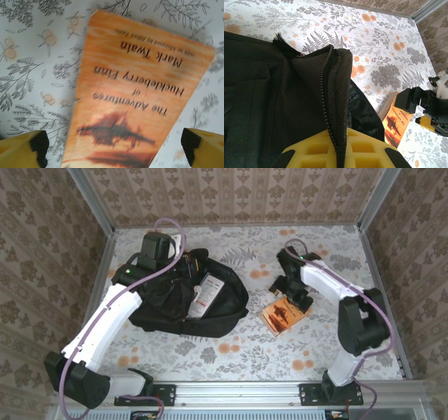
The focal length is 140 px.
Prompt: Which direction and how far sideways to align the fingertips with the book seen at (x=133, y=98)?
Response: 17 mm right

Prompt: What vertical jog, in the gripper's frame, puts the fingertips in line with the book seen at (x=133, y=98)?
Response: 7 mm up

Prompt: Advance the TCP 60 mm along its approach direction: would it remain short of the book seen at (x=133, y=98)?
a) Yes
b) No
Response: b

